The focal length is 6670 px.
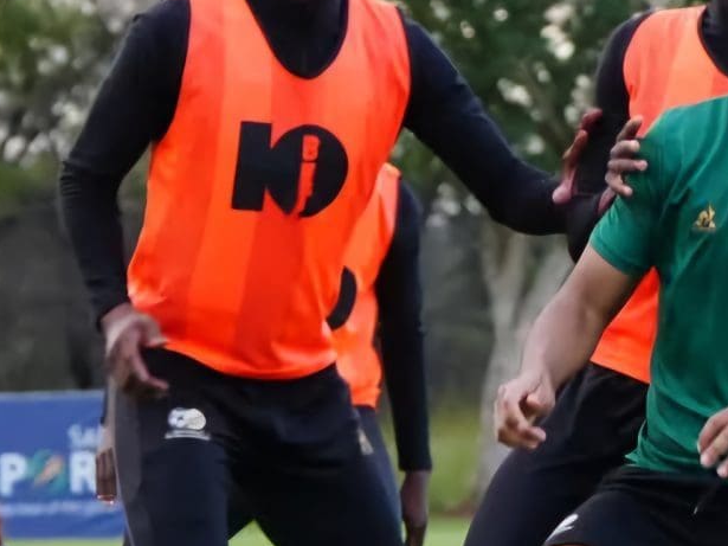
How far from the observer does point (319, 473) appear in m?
14.6

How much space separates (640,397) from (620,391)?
51 millimetres

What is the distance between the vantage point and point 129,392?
47.5 ft

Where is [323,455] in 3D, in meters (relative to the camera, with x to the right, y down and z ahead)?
(-0.09, 0.40, 14.63)

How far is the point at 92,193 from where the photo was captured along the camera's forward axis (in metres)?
14.8

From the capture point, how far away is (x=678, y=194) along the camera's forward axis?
13.4 m

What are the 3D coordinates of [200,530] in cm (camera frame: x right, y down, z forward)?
(-35, 55, 1436)

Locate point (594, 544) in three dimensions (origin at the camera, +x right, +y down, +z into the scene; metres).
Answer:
(0.45, 0.53, 13.08)

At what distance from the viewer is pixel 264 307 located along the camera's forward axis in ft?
47.8

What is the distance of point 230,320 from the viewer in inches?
573

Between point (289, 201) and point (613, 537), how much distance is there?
5.61 feet

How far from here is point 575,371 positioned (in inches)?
531

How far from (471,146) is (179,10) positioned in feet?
3.01

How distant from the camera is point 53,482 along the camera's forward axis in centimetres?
6304

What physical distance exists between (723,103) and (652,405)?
0.64m

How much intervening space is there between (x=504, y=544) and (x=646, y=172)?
2159mm

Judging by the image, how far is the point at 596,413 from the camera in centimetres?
1556
